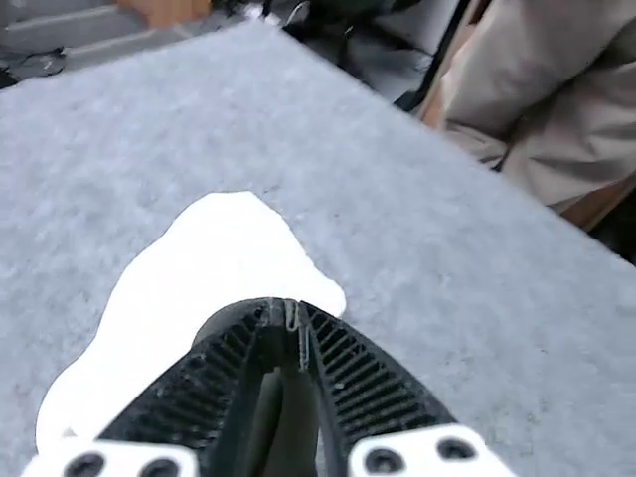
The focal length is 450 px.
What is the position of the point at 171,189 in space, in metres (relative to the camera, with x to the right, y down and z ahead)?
(-0.118, -0.038, 0.394)

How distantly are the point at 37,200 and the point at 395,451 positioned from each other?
0.385 meters

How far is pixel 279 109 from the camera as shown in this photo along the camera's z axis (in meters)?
0.481

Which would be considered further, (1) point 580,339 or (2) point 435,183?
(2) point 435,183

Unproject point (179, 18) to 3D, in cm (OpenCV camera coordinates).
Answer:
(-51.7, -87.0, 183.8)

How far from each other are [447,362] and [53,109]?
423mm

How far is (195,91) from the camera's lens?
19.08 inches

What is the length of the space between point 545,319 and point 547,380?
49 mm

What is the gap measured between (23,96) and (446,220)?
16.82 inches

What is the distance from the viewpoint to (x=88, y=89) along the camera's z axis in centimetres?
46.7

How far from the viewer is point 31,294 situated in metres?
0.319

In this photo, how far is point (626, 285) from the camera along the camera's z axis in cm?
37.9

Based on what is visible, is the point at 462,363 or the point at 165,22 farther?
the point at 165,22

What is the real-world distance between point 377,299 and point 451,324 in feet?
0.189

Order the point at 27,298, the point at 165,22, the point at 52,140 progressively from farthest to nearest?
the point at 165,22, the point at 52,140, the point at 27,298

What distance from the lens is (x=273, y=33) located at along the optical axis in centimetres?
58.0

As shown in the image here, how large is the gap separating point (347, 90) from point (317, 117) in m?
0.066

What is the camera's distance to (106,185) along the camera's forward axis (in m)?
0.389

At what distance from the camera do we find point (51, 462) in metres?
0.069

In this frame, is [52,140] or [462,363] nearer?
[462,363]

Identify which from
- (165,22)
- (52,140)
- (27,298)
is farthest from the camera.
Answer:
(165,22)

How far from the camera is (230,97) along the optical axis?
0.485 m

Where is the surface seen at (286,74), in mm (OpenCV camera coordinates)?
(-24, -184, 524)
